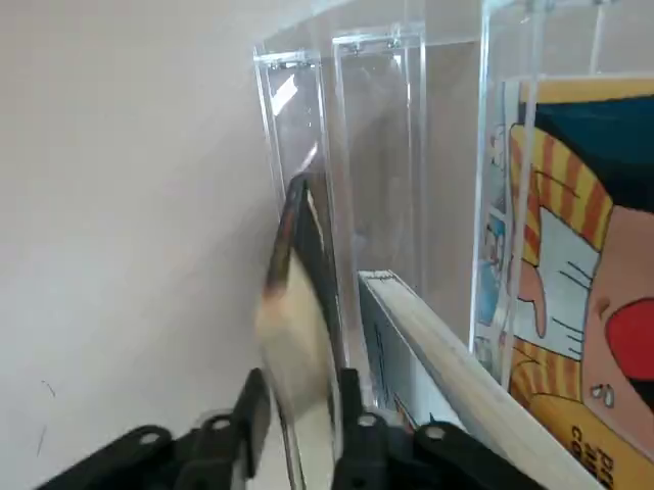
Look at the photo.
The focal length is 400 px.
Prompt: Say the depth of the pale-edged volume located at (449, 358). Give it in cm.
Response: 16.7

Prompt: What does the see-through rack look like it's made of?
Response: Clear plastic, probably acrylic

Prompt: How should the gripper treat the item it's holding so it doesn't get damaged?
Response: Hold it firmly but gently, keeping it upright so the pages and cover don't bend.

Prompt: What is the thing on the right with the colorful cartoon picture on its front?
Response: An illustrated book or comic

